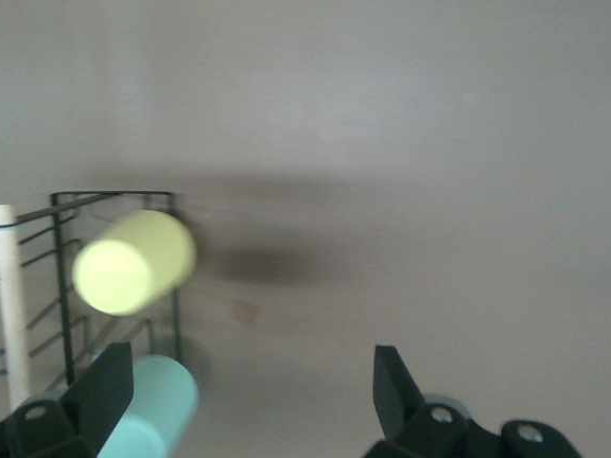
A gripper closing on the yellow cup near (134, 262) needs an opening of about 6.8 cm.
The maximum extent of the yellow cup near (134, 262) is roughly 10.7 cm.
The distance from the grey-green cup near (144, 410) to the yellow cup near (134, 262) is 12.9 cm.
